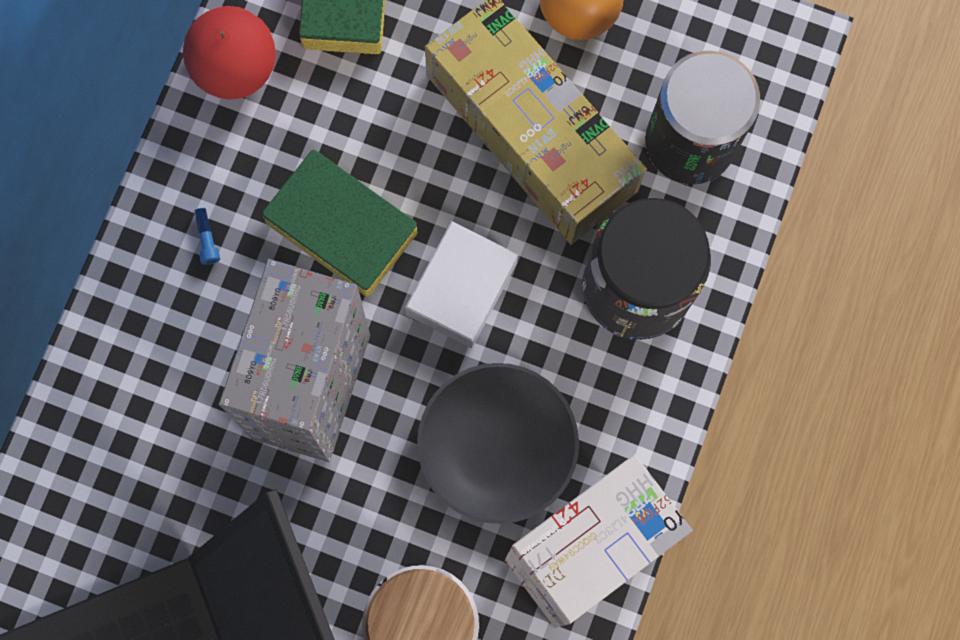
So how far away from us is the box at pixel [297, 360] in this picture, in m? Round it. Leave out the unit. 1.1
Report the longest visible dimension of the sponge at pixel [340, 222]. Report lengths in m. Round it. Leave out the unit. 0.1
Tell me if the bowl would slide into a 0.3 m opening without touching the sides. yes
